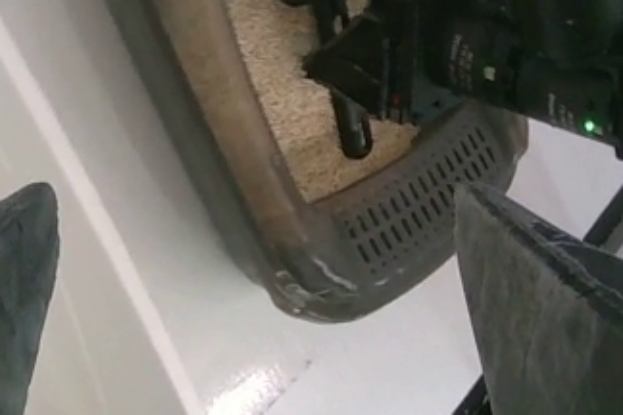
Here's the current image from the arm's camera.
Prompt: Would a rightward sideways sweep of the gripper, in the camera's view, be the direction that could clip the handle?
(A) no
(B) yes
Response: B

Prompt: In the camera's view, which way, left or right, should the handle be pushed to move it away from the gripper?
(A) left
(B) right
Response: B

